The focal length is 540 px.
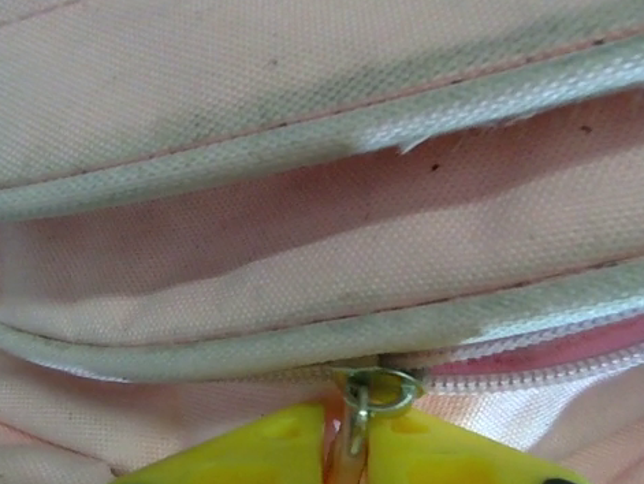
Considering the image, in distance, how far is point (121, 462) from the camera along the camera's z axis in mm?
106

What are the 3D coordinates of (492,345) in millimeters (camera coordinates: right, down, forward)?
(24, 14, 74)

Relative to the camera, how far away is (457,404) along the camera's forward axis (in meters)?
0.092

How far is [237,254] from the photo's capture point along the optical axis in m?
0.081

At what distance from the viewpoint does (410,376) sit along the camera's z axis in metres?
0.079

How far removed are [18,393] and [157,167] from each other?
6.6 centimetres

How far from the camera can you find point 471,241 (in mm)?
70

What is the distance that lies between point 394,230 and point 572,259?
23mm

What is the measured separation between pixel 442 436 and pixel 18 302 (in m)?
0.072

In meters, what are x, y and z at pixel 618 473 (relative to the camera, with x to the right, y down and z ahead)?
(0.063, 0.049, 0.112)

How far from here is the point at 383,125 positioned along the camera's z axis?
6.3 cm

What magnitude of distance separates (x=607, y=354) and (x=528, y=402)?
0.024 meters

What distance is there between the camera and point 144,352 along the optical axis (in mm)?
82

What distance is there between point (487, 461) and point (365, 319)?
0.079 ft

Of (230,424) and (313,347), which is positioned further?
(230,424)

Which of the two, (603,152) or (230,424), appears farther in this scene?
(230,424)

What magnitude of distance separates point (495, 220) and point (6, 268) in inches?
3.13

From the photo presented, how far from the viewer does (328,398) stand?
0.091 meters

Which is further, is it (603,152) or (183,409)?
(183,409)

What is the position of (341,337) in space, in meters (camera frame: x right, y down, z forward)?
(0.003, 0.013, 0.073)

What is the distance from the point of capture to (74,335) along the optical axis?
0.087 metres
